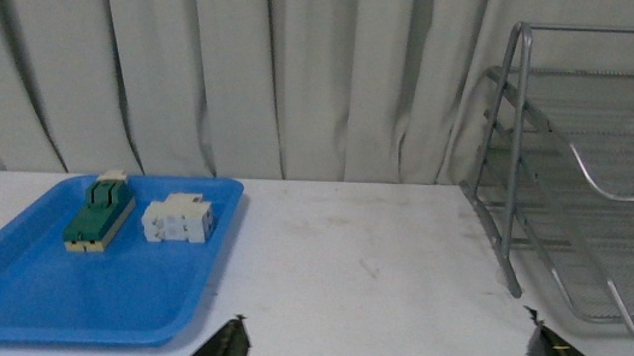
Prompt: If one arm comes in from the left edge of the photo and another from the right, which arm is nearer to the green switch, left or right?
Response: left

Prompt: Where would you grab the tray @ (x=37, y=300), its right or left side, to pull it out toward the nearest side edge of the image?
Response: left

Prompt: Because of the green switch, which side of the frame is the safe lane, left or right?
Response: right

Prompt: If the white block @ (x=178, y=220) were pushed directly away from the centre of the photo, which way would it move in the image, right or left?
Response: left

